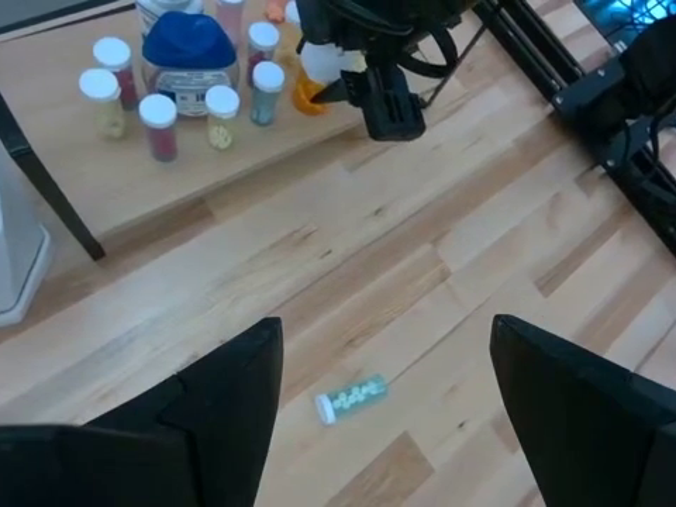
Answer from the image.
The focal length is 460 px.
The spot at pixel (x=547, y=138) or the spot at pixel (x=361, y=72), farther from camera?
That's the spot at pixel (x=547, y=138).
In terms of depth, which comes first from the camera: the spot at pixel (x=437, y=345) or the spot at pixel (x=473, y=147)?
I'd say the spot at pixel (x=437, y=345).
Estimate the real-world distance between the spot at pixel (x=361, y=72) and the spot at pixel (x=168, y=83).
Around 6.1 inches, point to point.
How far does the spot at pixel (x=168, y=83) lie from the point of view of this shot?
Maybe 14.6 inches.
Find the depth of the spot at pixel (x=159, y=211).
15.5 inches from the camera.
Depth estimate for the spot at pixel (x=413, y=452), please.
16.6 inches or so.
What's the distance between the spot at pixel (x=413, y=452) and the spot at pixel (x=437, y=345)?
4.2 inches
